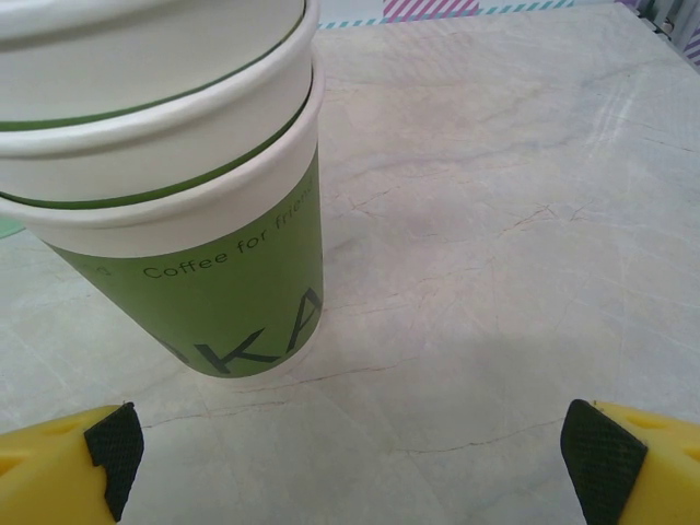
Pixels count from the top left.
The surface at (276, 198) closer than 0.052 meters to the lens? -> No.
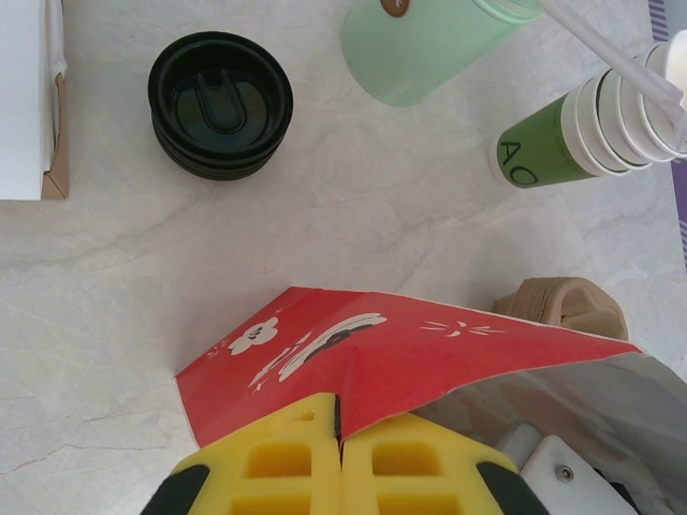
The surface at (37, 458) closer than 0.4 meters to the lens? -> Yes.
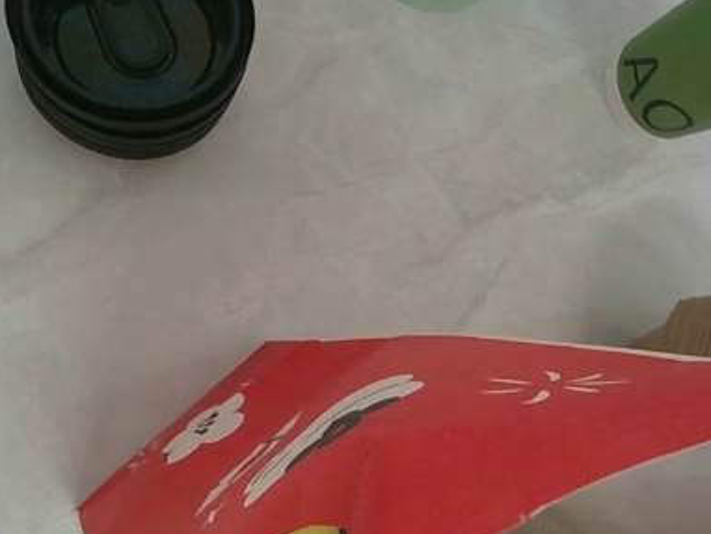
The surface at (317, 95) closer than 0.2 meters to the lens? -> No.
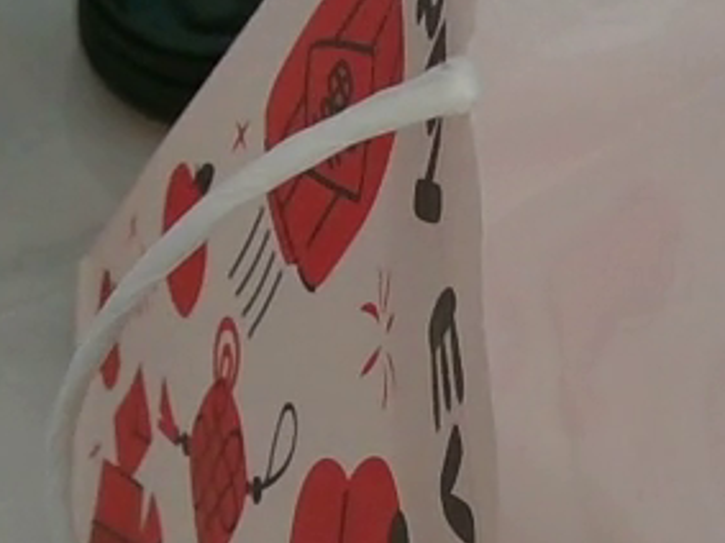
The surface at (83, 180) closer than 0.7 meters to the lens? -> Yes.
